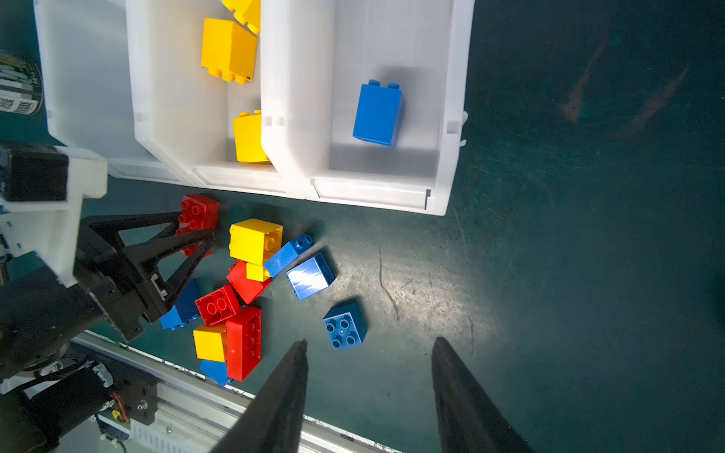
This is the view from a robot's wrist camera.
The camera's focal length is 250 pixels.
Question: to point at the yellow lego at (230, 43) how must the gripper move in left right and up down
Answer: Left 11.3 centimetres, then up 11.1 centimetres

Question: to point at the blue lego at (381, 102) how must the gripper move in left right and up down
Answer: Right 1.7 centimetres, then up 7.0 centimetres

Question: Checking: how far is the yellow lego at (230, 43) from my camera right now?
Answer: 22.3 centimetres

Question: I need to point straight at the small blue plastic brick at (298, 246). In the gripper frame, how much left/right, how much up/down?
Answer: Left 5.8 centimetres, then down 4.8 centimetres

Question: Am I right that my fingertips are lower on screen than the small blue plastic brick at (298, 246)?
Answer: Yes

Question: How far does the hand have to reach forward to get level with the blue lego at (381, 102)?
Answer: 14.8 centimetres

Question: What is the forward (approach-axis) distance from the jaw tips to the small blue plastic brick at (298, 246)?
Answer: 14.0 centimetres

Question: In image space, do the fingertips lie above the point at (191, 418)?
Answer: Yes

